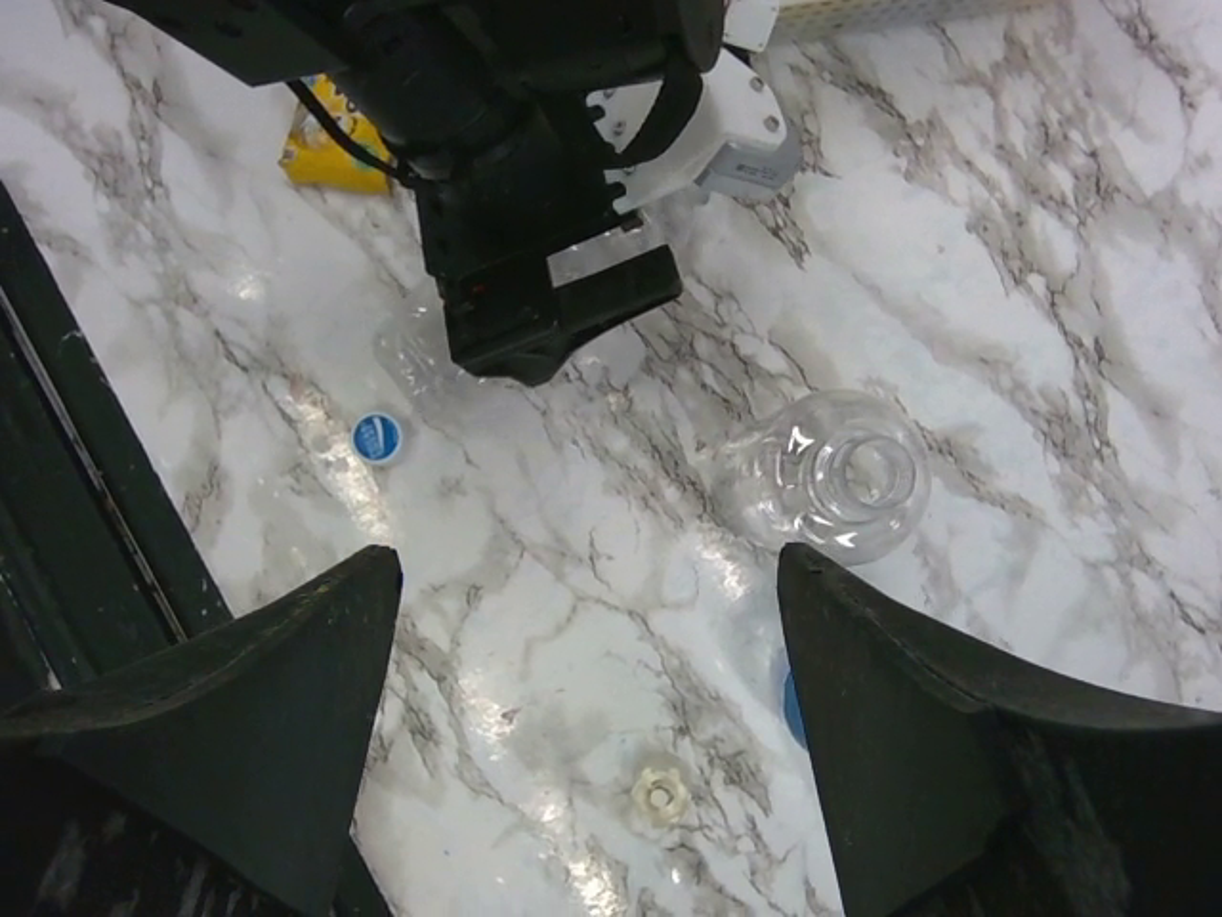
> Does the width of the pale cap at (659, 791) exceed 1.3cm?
Yes
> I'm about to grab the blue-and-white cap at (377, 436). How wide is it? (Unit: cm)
2.8cm
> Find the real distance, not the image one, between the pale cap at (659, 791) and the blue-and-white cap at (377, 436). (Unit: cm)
24.8cm
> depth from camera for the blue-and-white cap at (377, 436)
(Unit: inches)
16.0in
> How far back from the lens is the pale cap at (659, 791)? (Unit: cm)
41.1cm
